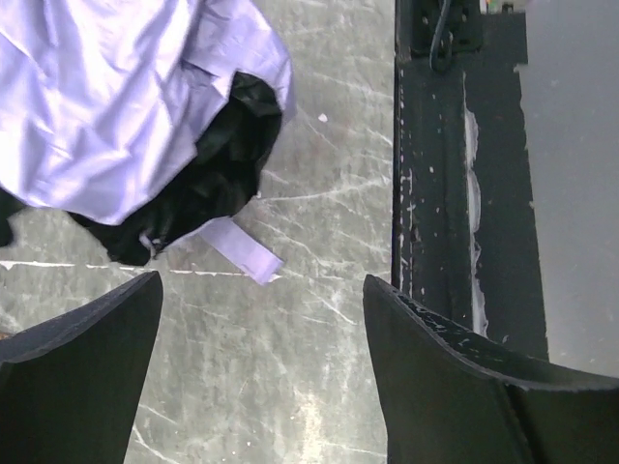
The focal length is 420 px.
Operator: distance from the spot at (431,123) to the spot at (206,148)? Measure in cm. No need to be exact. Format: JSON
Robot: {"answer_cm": 27}
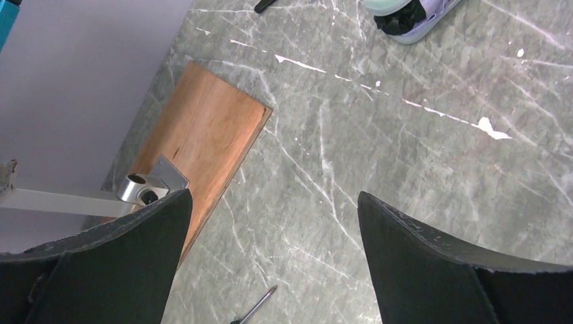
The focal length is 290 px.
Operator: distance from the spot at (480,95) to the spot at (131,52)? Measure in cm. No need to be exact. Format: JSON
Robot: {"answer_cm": 58}
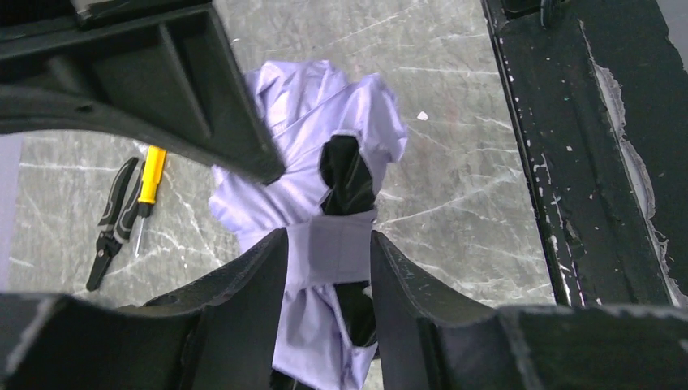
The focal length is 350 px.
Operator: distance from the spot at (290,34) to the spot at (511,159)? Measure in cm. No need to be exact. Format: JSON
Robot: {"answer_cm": 28}
